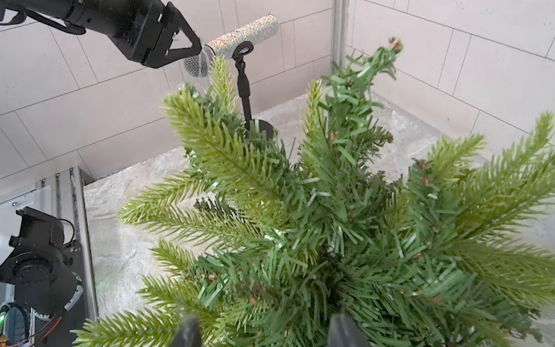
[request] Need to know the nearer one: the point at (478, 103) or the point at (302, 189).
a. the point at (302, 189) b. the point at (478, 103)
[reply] a.
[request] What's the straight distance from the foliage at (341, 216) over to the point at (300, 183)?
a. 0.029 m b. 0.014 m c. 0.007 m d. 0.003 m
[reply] a.
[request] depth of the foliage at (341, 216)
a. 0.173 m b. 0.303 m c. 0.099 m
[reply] a.
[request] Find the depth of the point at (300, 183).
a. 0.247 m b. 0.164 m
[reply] b.
